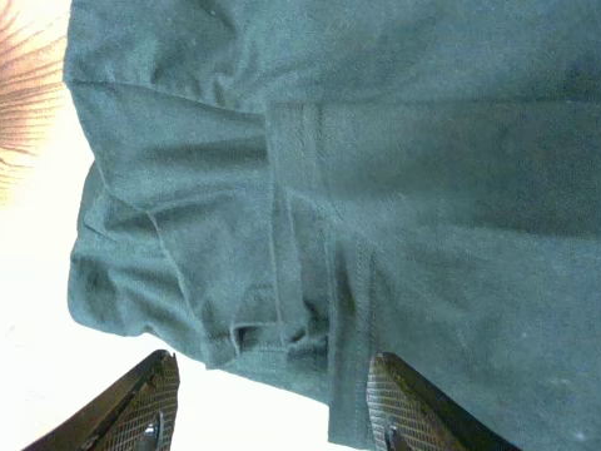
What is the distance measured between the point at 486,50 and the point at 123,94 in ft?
0.526

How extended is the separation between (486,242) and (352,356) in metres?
0.083

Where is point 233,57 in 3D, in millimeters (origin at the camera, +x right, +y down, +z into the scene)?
(-33, -82, 195)

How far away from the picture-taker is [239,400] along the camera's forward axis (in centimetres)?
25.4

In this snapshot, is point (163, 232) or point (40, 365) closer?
point (163, 232)

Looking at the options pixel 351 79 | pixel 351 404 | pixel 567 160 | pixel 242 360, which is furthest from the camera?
pixel 242 360

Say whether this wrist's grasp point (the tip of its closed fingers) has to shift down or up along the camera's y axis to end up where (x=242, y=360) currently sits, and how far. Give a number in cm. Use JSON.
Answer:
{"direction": "down", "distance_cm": 4.4}

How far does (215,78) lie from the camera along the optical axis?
0.643 feet

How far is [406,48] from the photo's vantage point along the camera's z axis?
0.173m

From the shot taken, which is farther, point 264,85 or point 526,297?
point 264,85

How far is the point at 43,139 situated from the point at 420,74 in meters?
0.274

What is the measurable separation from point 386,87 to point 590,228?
0.094m

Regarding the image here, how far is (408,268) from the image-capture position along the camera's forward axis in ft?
0.601

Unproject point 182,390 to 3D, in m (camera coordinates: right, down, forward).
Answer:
(-0.082, 0.114, 0.275)

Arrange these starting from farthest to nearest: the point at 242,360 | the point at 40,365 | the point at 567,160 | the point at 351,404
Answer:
the point at 40,365
the point at 242,360
the point at 351,404
the point at 567,160

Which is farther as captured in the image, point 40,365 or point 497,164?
point 40,365

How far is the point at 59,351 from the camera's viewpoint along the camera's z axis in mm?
332

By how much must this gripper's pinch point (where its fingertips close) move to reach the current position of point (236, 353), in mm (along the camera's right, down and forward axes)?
(-30, 39, 138)

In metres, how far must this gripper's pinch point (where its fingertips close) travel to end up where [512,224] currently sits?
0.116

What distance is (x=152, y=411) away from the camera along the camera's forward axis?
0.078m

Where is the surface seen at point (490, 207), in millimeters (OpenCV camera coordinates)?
(74, -7, 164)

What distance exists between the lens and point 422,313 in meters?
0.186

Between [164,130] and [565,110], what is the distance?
16.8 centimetres

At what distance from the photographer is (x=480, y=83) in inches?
6.51

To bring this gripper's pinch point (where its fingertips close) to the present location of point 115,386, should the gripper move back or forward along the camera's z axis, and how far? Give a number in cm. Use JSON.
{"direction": "back", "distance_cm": 2.4}

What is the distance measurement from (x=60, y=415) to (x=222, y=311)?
0.244 m

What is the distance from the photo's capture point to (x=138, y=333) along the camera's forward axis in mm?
262
